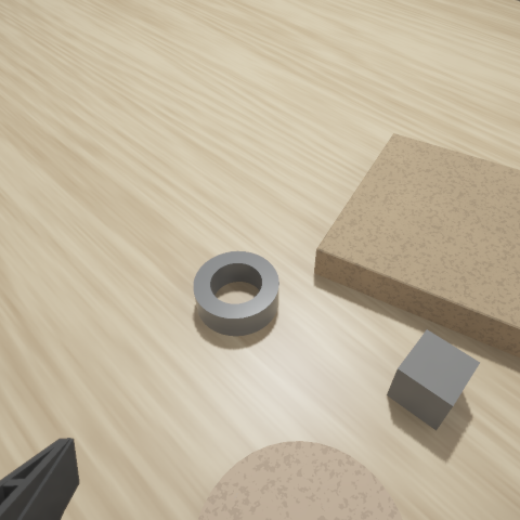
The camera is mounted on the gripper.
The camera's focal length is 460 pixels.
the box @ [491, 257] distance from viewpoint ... 11.4 inches
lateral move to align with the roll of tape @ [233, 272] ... 1.3 inches left
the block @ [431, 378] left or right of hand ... right
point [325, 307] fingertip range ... 7.5 inches
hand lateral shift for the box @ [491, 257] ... 5.1 inches right
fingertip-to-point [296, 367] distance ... 6.4 inches
